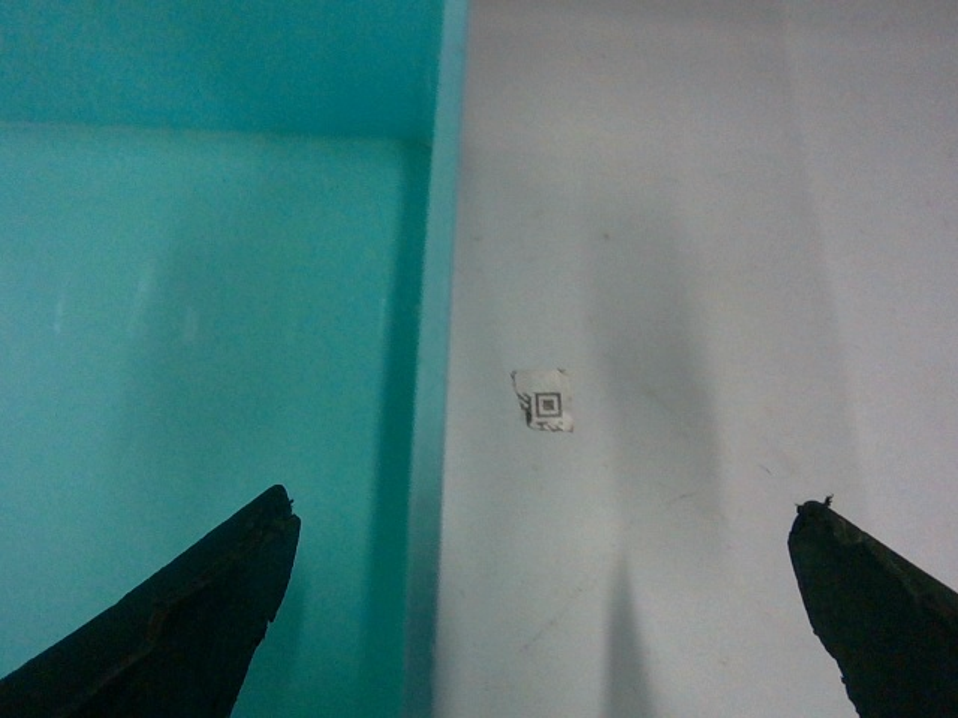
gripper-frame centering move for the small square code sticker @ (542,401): right: 0.5cm, down: 2.7cm
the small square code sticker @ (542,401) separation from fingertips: 7.9cm
